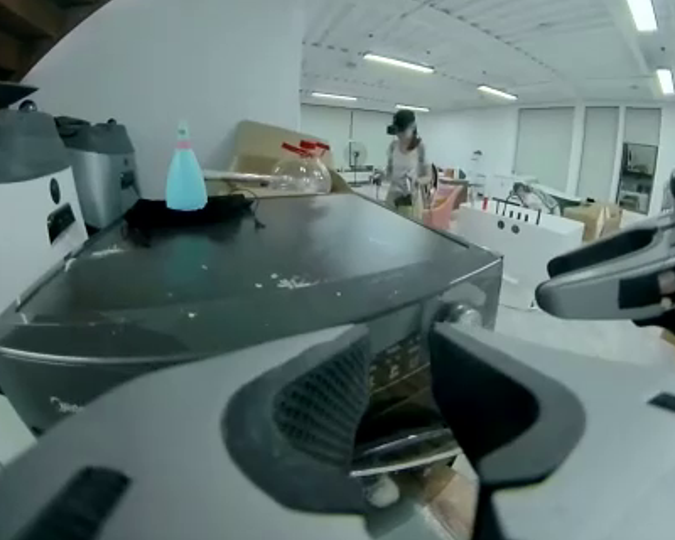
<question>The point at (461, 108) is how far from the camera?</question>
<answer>4.63 m</answer>
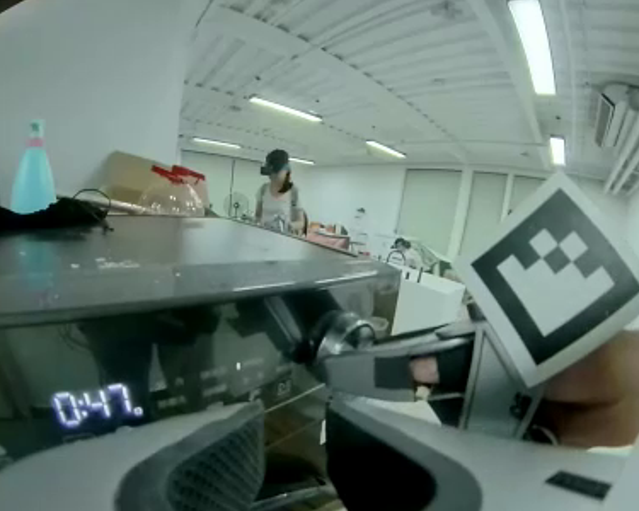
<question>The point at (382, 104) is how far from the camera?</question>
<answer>3.52 m</answer>
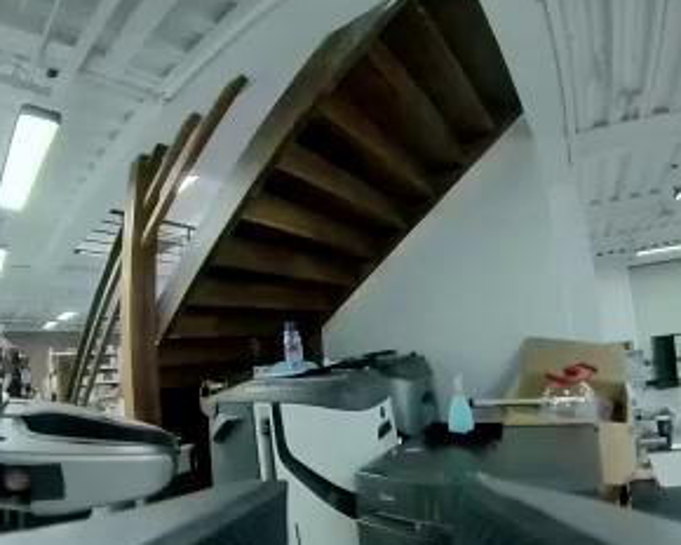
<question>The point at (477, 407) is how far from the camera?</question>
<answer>1.30 m</answer>
